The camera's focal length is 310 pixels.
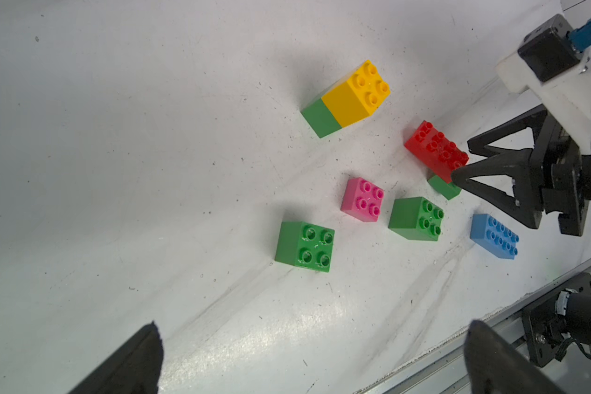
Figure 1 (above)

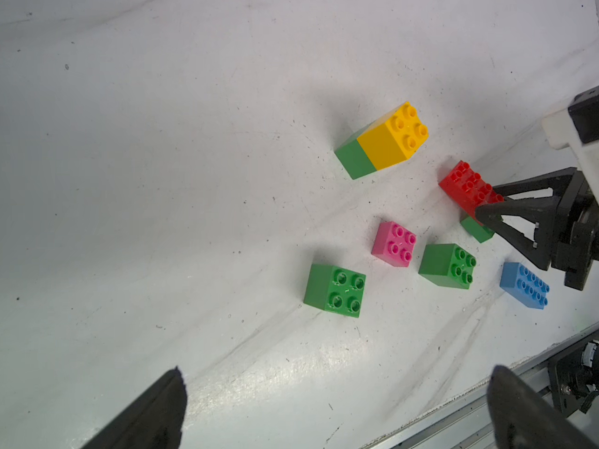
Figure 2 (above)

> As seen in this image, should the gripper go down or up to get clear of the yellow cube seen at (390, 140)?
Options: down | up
down
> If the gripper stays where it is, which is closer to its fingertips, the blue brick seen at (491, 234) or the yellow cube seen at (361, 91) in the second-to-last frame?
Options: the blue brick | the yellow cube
the yellow cube
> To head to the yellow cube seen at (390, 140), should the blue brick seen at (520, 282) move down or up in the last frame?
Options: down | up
up
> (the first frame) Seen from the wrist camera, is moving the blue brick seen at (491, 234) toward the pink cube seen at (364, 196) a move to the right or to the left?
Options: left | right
left
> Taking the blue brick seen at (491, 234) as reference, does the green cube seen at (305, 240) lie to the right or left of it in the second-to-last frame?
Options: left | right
left
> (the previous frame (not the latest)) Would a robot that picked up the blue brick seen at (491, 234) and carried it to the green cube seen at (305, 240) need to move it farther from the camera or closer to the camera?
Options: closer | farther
closer
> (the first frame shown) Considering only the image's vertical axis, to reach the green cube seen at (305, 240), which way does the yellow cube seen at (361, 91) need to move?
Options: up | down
down
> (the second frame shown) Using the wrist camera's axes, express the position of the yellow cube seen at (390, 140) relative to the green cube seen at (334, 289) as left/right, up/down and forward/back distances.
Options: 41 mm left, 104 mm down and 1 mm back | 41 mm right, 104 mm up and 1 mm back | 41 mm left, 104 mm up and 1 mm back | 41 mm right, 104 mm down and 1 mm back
41 mm right, 104 mm up and 1 mm back
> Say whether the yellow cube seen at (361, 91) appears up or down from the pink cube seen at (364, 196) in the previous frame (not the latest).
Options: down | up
up
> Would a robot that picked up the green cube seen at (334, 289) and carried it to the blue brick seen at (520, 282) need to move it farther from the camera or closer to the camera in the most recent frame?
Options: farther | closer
farther
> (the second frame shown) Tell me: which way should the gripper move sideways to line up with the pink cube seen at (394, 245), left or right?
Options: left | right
right
